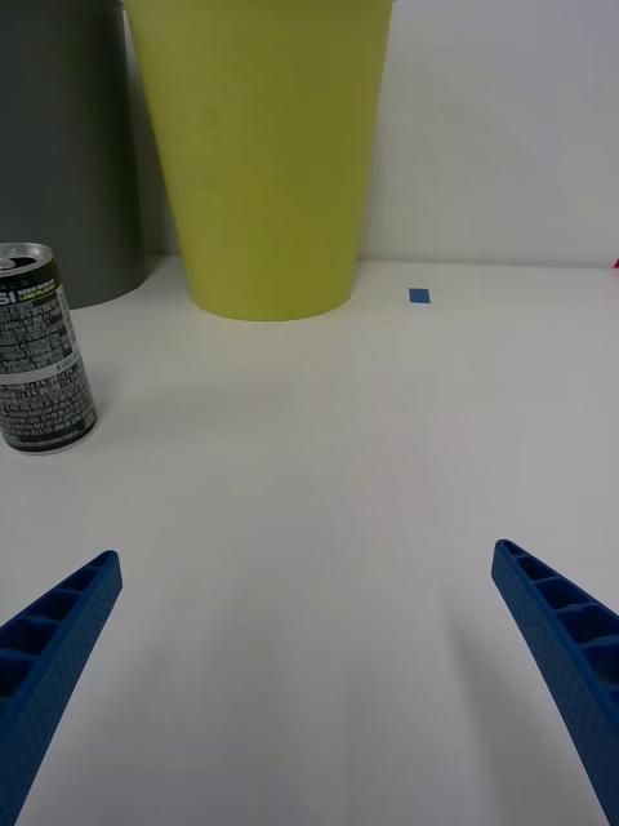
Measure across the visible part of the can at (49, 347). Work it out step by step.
Physical span ≈ 10.8 cm
Edge pixels: (49, 249), (49, 451)
Span in the image = 451 - 249 = 202 px
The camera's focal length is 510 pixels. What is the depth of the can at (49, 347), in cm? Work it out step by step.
Depth = focal length * physical span / span in the image = 510 * 10.8 / 202 = 27.3 cm
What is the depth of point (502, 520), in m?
0.242
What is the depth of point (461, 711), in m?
0.169
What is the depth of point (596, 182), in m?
0.511
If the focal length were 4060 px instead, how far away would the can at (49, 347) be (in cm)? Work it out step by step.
Depth = focal length * physical span / span in the image = 4060 * 10.8 / 202 = 217.1 cm
